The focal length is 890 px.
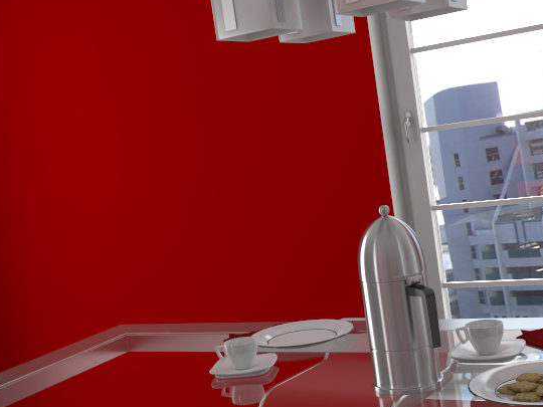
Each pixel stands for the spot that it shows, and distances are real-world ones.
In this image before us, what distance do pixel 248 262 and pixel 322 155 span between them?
0.59 m

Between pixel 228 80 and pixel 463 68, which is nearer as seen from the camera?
pixel 463 68

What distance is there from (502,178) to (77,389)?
7.11 ft

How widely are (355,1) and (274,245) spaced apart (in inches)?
102

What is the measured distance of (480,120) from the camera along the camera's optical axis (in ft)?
11.2

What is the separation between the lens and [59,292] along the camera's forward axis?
442 centimetres

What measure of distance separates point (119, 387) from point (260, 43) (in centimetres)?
227

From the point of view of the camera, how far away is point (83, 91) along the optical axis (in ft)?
13.7

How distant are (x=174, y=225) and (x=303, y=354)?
7.79 feet

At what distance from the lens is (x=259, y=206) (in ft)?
12.4

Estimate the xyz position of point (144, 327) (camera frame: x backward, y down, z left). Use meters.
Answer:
(-2.18, 0.30, 0.31)

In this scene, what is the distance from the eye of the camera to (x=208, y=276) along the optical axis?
396cm

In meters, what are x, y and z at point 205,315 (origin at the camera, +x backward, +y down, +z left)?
(-4.00, 0.50, 0.30)

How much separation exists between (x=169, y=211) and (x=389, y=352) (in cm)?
273

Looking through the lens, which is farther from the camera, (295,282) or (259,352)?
(295,282)

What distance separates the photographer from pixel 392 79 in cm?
355

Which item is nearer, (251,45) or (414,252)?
(414,252)

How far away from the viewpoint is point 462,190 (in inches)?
137

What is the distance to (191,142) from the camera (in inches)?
154

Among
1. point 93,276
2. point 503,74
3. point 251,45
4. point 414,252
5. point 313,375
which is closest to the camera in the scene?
point 414,252

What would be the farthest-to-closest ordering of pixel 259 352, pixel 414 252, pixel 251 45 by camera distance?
pixel 251 45 → pixel 259 352 → pixel 414 252

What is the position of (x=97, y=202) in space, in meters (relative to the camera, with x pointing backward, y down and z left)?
(-4.22, 0.00, 0.83)

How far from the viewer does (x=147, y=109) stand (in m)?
4.00
